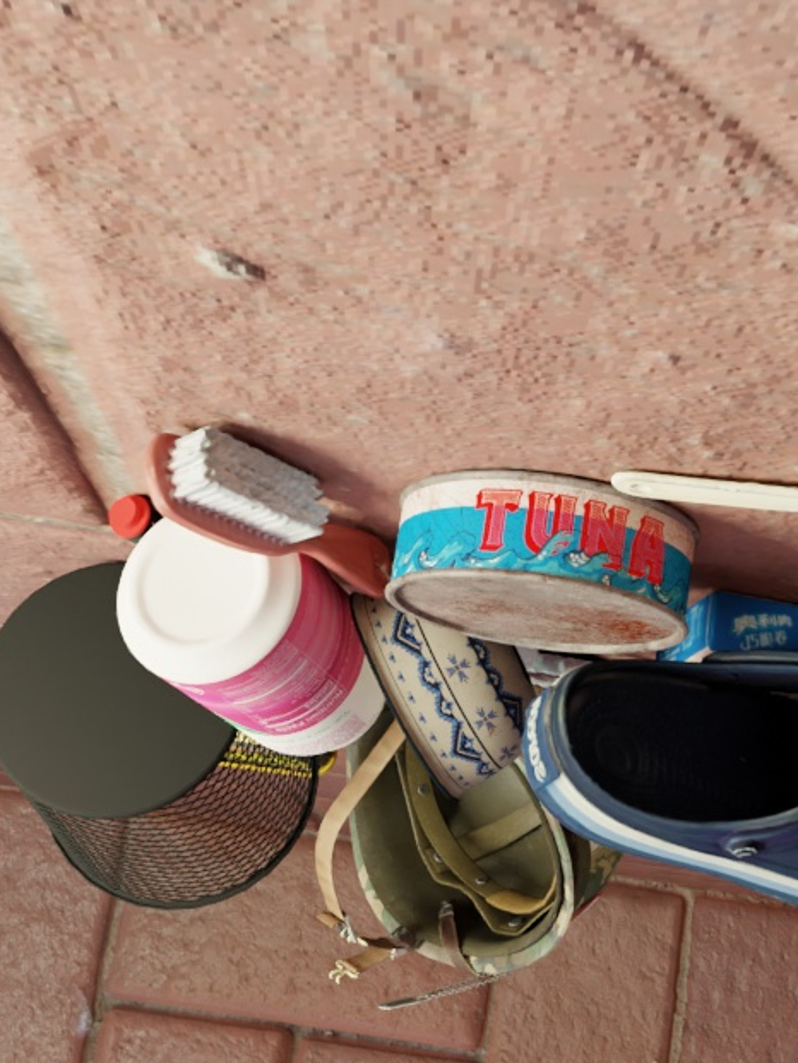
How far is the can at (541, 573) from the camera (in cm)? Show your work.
Edges: (396, 536), (690, 585)
True size ≈ 12.7 cm
Size in the image = √((690 − 396)² + (585 − 536)²) = 298 px
Focal length ≈ 1570 px
Distance = focal length × true size / size in the image = 1570 × 12.7 / 298 = 66.9 cm
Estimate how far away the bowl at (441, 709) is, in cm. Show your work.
Edges: (352, 596), (461, 798)
True size ≈ 11.3 cm
Size in the image = √((461 − 352)² + (798 − 596)²) = 230 px
Distance = focal length × true size / size in the image = 1570 × 11.3 / 230 = 77.1 cm
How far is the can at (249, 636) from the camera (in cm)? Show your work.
Edges: (131, 552), (381, 712)
True size ≈ 14.6 cm
Size in the image = √((381 − 131)² + (712 − 552)²) = 297 px
Distance = focal length × true size / size in the image = 1570 × 14.6 / 297 = 77.2 cm
